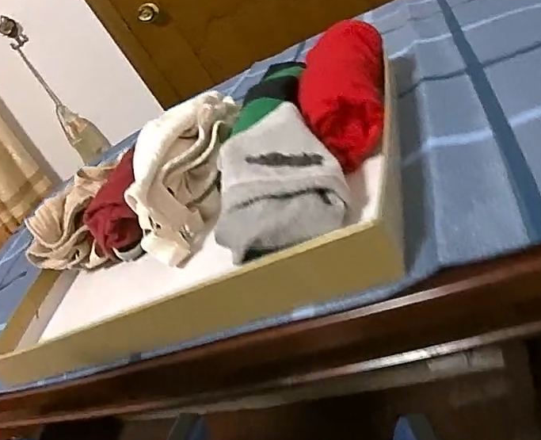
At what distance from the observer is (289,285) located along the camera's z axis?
0.651 feet

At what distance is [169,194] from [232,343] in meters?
0.119

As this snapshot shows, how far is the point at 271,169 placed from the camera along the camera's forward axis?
9.69 inches

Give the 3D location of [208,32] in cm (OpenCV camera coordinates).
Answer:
(-19.1, -57.9, 141.0)

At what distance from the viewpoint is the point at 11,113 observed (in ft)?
4.698

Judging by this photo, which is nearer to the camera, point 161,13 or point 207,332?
point 207,332

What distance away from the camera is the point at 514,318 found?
0.187 metres

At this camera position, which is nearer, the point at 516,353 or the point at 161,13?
the point at 516,353

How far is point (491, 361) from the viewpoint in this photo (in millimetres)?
291

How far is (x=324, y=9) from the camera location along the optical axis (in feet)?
4.615

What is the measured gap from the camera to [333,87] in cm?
27.4

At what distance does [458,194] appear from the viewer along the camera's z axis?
8.04 inches

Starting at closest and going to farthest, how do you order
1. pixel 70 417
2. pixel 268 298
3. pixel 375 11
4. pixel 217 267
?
pixel 268 298 → pixel 217 267 → pixel 70 417 → pixel 375 11

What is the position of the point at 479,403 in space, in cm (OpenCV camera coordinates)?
(13.8, 11.7, 28.3)

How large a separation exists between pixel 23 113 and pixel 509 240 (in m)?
1.607

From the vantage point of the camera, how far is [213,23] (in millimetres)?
1399

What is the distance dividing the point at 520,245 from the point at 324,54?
0.215m

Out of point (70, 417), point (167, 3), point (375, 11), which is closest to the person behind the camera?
point (70, 417)

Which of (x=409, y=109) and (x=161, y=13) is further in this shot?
(x=161, y=13)

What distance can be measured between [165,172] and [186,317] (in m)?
0.114

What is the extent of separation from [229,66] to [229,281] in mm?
1365

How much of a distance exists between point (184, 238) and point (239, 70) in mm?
1256

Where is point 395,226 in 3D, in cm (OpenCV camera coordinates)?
(5.0, 0.2, 19.2)
